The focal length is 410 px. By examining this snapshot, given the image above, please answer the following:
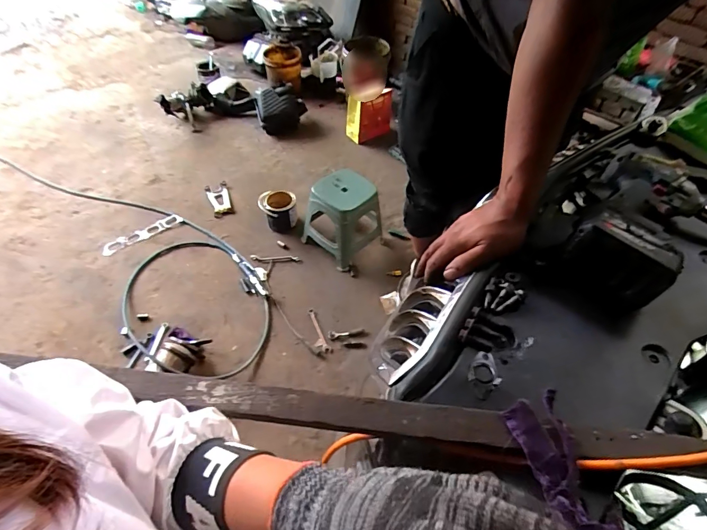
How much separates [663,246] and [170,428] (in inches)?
21.29

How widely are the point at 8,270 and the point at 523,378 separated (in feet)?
7.164

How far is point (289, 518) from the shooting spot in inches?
9.91

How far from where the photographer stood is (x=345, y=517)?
0.733ft

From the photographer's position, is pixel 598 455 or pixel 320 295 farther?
pixel 320 295

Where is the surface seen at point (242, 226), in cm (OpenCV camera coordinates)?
(-54.7, -19.1, 202.5)

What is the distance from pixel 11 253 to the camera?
6.080 feet

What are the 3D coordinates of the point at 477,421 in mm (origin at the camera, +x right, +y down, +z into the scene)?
(118, 149, 392)

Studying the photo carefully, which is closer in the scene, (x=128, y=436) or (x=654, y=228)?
(x=128, y=436)

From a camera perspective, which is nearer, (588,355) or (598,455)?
(598,455)

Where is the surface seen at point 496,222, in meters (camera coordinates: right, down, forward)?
(0.181, -0.054, 0.522)

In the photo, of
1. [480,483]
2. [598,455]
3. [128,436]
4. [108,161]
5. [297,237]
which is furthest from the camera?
[108,161]

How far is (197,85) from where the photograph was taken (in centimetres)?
256.2

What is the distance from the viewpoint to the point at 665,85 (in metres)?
1.517

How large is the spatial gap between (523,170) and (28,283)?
6.732 feet

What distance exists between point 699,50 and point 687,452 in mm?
2215

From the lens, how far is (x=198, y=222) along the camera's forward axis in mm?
2013

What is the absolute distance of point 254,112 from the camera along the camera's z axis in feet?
8.057

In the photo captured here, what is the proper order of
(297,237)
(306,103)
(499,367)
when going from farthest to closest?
(306,103)
(297,237)
(499,367)

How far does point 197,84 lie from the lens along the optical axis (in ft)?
8.404

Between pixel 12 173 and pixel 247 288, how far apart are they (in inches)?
59.47

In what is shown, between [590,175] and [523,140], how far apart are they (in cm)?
24.1

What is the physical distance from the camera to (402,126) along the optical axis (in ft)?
3.112
